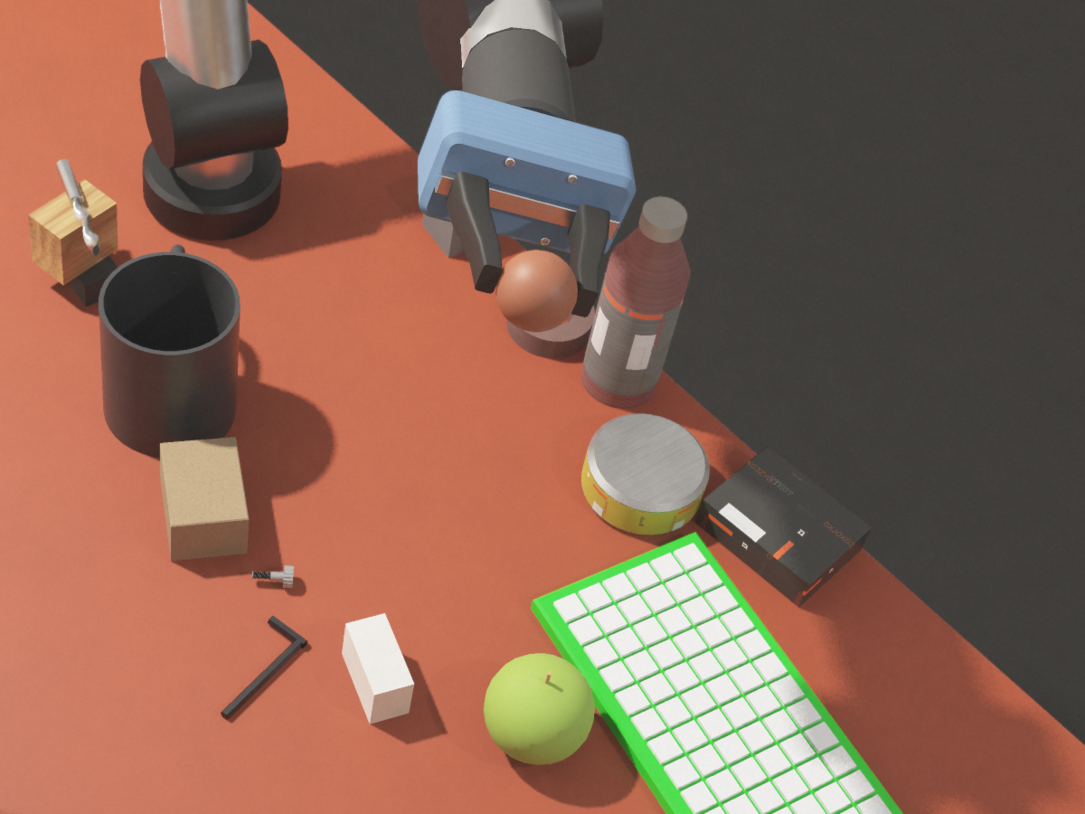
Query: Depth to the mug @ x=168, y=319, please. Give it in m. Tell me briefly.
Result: Close to 1.30 meters.
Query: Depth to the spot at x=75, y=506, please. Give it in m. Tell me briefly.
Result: Close to 1.24 meters.
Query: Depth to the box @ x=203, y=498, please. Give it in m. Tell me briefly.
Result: Close to 1.21 meters.
